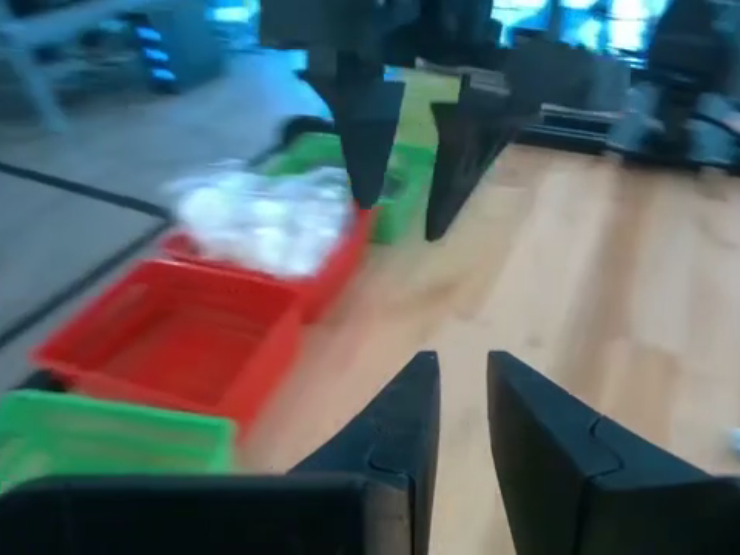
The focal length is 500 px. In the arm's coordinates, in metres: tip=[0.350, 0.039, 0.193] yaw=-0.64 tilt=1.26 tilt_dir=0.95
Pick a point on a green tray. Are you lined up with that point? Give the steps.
Green tray: pixel (45, 433)
Where the gripper would land if lowered vertically: below the picture
Offset right in the picture ≈ -0.255 m
Offset up in the picture ≈ 0.109 m
Picture right, in the arm's axes = (cos(yaw), sin(yaw)) = (cos(-0.64), sin(-0.64)) = (0.802, -0.597)
Picture up, in the arm's axes = (-sin(yaw), cos(yaw)) = (0.597, 0.802)
Move = offset right · picture right + offset up · picture up = -0.255 · (0.802, -0.597) + 0.109 · (0.597, 0.802) = (-0.139, 0.240) m
New position = tip + move = (0.350, 0.039) + (-0.139, 0.240) = (0.211, 0.279) m
Length of the move = √((-0.139)² + 0.240²) = 0.277 m
Lined up (within 0.02 m)? 0.277 ≥ 0.02, so no
